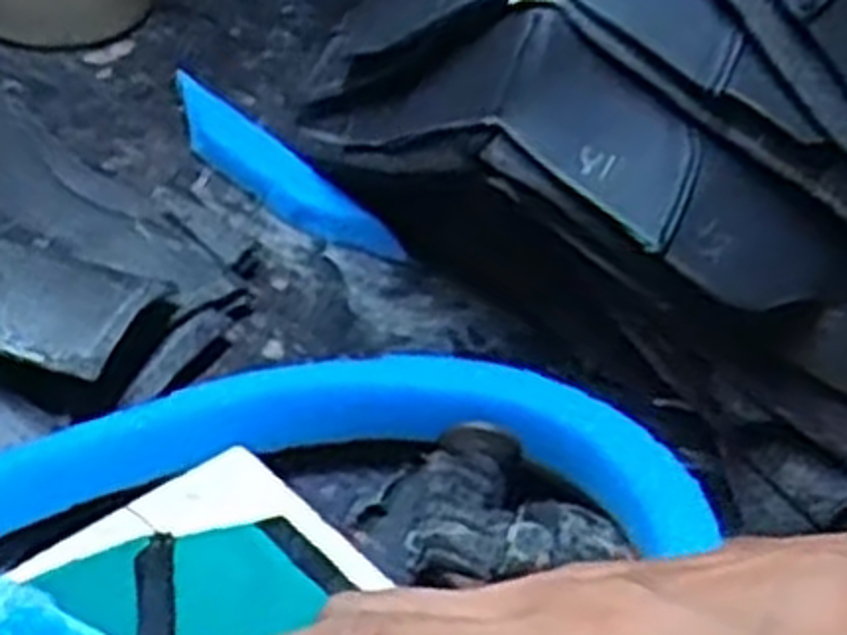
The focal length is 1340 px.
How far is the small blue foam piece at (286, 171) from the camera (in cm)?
64.3
